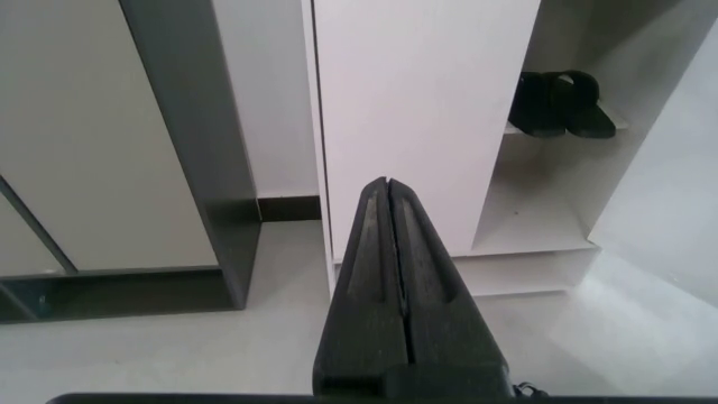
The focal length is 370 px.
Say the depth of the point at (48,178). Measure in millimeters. 497
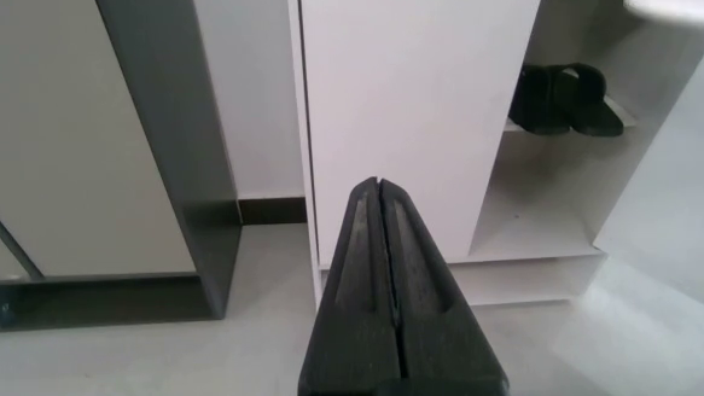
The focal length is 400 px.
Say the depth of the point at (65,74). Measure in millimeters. 411
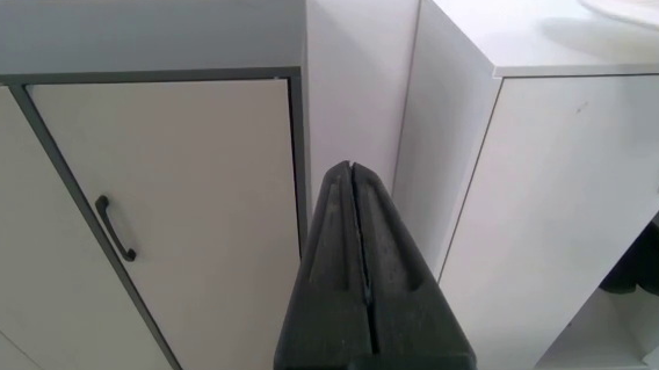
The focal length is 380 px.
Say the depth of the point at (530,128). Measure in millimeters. 364
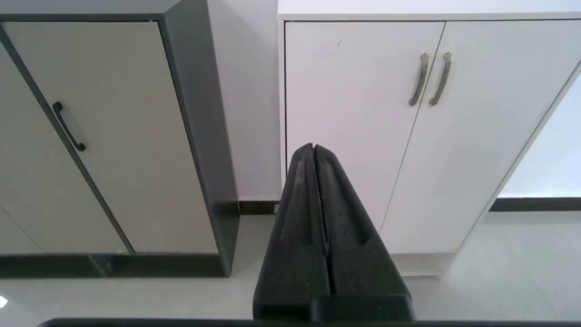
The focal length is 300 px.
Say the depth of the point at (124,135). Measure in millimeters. 575
